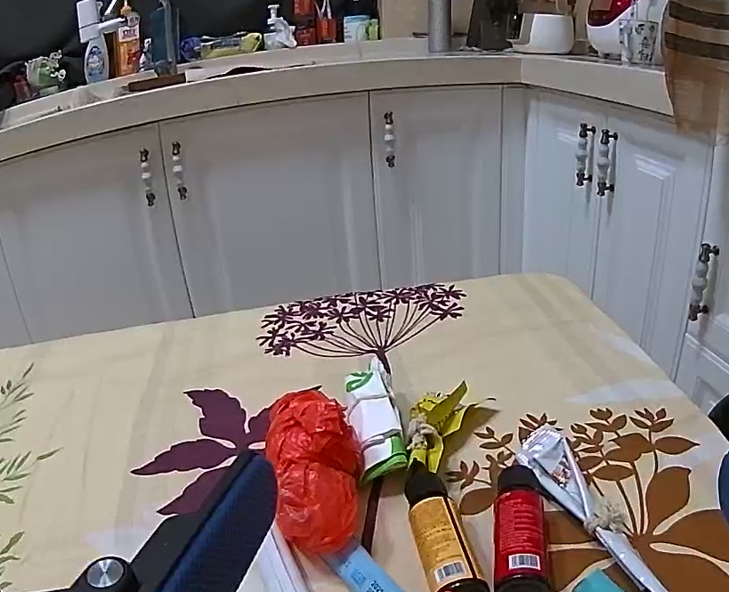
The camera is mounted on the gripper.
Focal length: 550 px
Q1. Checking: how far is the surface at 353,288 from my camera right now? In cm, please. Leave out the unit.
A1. 127

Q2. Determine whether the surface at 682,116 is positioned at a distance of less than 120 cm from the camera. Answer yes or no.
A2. yes

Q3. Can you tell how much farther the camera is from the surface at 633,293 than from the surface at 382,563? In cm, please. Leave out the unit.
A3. 63

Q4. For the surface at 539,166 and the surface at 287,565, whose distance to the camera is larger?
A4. surface at 539,166

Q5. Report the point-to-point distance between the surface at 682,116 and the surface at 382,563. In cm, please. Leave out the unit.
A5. 59

